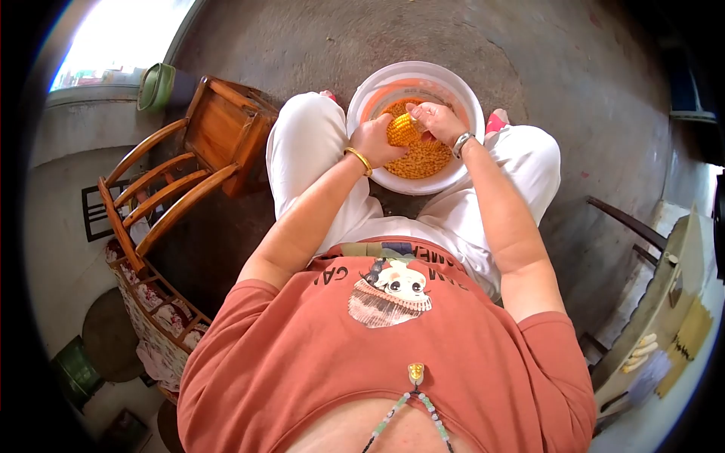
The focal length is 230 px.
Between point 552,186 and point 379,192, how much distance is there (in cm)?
70.8

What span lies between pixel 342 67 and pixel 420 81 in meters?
0.399

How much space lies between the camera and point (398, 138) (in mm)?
388

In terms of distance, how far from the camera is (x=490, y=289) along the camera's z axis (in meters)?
0.407

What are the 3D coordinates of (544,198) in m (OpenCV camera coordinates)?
(0.297, -0.055, 0.334)

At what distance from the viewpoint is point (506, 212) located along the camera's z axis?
12.22 inches

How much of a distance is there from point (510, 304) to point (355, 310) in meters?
0.216

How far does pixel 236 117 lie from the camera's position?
52.6cm

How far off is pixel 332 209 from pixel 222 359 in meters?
0.269

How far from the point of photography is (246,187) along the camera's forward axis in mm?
641

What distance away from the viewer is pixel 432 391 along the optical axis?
155mm

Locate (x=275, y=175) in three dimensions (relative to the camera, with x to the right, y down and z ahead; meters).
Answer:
(-0.190, -0.100, 0.393)

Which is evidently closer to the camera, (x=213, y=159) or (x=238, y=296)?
(x=238, y=296)

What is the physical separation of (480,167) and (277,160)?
34.3 centimetres

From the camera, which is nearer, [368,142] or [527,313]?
[527,313]

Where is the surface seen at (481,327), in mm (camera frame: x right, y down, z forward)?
(106, 100, 206)

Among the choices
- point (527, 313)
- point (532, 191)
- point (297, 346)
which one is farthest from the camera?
point (532, 191)

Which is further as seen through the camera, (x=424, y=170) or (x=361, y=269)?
(x=424, y=170)

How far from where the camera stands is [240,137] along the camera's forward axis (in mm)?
543

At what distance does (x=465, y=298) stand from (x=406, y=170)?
0.521 m

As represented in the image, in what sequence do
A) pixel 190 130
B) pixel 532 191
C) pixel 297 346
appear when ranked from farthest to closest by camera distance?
pixel 190 130, pixel 532 191, pixel 297 346

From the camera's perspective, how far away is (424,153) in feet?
2.274

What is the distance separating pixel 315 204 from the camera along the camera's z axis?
34.2 centimetres
